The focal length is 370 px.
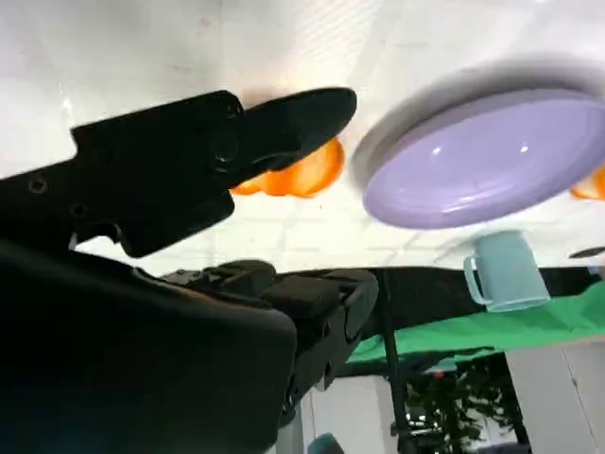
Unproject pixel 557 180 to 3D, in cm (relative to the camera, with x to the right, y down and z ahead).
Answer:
(22.9, -4.5, 33.0)

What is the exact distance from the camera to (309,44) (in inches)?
8.06

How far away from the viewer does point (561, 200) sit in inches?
16.33

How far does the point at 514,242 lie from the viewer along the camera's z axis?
1.610ft

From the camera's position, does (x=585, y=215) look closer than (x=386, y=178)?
No

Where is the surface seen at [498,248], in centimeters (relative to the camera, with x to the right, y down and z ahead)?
(26.3, 2.4, 49.4)

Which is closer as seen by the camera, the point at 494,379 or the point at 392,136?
the point at 392,136

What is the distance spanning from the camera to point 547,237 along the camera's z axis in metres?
0.532

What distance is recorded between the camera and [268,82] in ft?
0.747

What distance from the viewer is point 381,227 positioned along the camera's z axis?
1.489ft

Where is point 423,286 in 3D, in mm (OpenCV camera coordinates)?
(284, 131, 873)

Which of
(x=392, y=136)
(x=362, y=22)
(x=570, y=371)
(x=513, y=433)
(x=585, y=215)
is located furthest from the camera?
(x=513, y=433)

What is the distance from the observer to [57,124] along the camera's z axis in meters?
0.244

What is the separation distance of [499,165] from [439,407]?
154.77 inches

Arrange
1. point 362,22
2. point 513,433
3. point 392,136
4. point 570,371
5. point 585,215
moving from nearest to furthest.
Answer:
point 362,22 < point 392,136 < point 585,215 < point 570,371 < point 513,433

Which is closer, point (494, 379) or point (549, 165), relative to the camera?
point (549, 165)

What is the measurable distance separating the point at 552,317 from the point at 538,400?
67.02 inches

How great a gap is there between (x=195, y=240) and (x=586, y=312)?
972mm

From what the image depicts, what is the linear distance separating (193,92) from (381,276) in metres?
0.692

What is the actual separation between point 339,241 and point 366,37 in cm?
30.9

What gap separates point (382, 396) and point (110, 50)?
229.6 cm

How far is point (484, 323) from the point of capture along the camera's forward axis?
0.881 metres

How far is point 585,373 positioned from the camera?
6.595ft
